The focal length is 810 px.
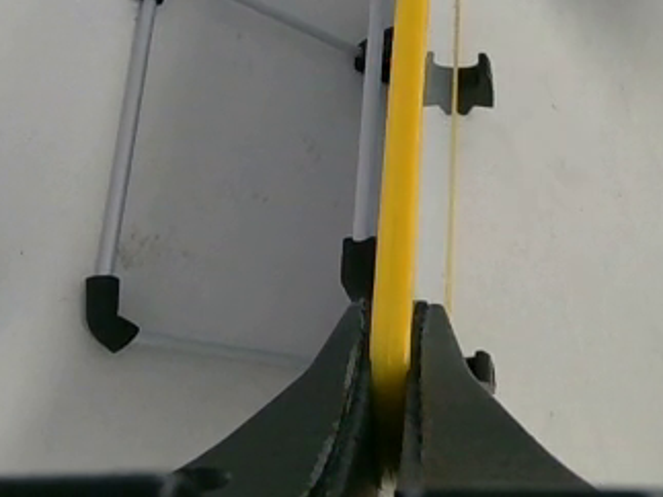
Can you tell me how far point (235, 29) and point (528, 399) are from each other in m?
0.217

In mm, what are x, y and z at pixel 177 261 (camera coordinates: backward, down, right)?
(-302, 5, -55)

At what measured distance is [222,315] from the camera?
30.6 cm

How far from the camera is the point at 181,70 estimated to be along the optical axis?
0.325m

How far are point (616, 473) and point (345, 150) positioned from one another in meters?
0.219

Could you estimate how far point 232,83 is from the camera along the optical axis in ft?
1.106

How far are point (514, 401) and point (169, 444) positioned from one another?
169 mm

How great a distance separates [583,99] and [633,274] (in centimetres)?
11.1

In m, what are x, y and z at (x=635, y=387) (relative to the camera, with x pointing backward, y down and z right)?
(-0.434, 0.077, 0.169)

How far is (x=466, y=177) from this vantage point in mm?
400

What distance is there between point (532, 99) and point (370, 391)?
0.374 metres

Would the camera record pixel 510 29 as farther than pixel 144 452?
Yes

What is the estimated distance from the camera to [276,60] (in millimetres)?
353

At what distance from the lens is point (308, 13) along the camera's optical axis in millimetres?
370

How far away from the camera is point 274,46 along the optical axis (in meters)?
0.355

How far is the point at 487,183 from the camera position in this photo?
0.407 m

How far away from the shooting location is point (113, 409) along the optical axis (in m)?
0.277

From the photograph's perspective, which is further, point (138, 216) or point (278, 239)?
point (278, 239)

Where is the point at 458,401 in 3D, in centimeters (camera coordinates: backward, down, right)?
(-9.8, 1.9, 1.6)

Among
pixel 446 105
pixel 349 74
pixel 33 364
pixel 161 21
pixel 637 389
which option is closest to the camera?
pixel 33 364

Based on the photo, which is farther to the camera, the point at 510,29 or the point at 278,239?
the point at 510,29

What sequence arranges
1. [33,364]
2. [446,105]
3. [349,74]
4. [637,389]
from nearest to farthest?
1. [33,364]
2. [349,74]
3. [446,105]
4. [637,389]

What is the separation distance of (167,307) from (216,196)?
49 millimetres
